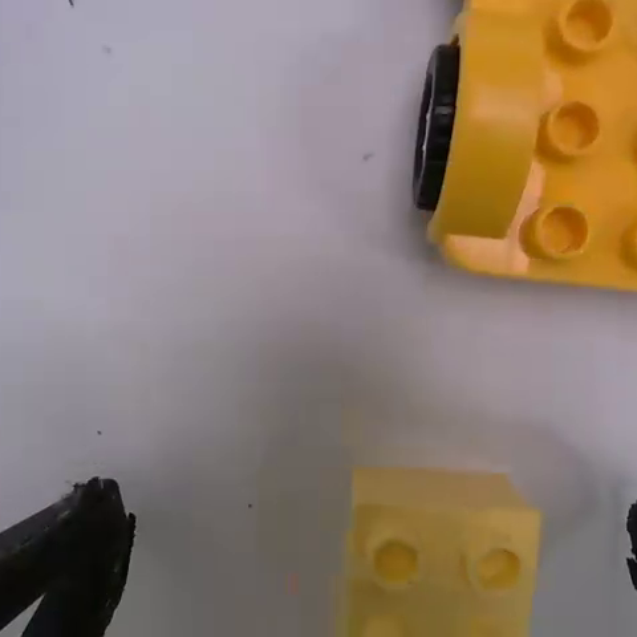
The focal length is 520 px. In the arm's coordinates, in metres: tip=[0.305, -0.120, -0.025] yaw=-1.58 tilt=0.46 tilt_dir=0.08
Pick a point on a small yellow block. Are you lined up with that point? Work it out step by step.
Small yellow block: pixel (441, 538)
Spot straight below the gripper: (376, 511)
Gap right in the image ≈ 0.011 m
Gap up in the image ≈ -0.001 m
Image right, in the arm's axes = (cos(yaw), sin(yaw)) = (cos(-1.58), sin(-1.58)) = (-0.009, -1.000)
Image up, in the arm's axes = (-sin(yaw), cos(yaw)) = (1.000, -0.009)
Move = gap right * image right + gap up * image up = 0.011 * (-0.009, -1.000) + (-0.001) * (1.000, -0.009) = (-0.001, -0.011) m
Target = tip + move = (0.305, -0.120) + (-0.001, -0.011) = (0.304, -0.131) m
Length of the move = sqrt((-0.001)^2 + (-0.011)^2) = 0.011 m
Lined up (within 0.02 m)? 0.011 < 0.02, so yes
